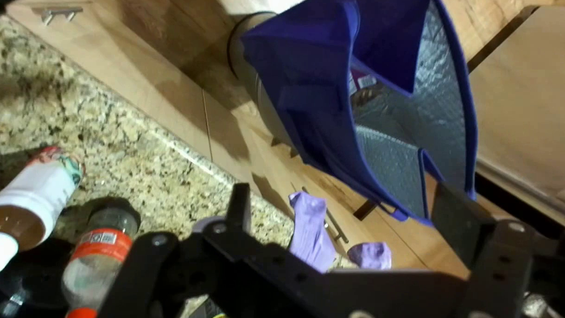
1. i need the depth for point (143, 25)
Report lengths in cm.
118.7
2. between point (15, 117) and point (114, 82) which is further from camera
point (114, 82)
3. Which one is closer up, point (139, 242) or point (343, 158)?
point (139, 242)
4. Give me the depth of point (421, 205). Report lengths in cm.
48.3
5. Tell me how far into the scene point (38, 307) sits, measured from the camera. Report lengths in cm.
54.3
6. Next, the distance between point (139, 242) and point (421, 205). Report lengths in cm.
45.0
